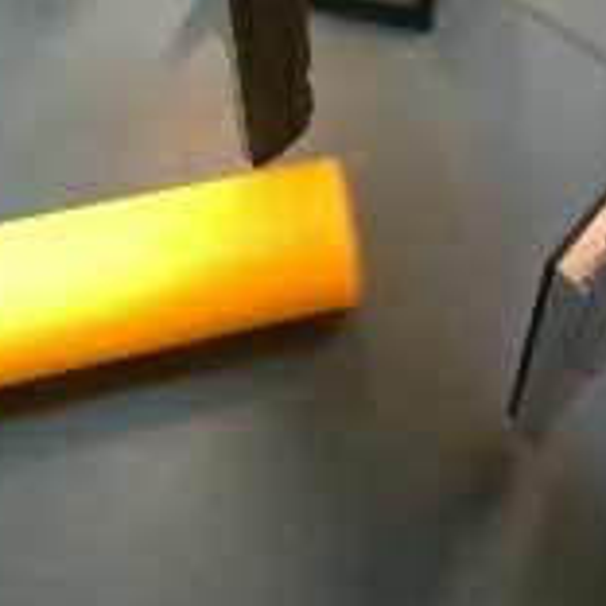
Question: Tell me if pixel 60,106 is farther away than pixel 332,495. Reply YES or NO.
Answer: YES.

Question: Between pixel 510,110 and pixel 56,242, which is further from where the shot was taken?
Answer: Pixel 510,110.

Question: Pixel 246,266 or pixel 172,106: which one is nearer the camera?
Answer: Pixel 246,266.

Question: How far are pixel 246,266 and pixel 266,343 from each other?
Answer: Approximately 2.0 cm.

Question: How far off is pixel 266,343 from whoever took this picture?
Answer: Approximately 15.8 cm.

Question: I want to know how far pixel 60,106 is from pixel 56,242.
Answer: Approximately 7.9 cm.

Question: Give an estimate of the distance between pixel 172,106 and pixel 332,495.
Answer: Approximately 11.9 cm.

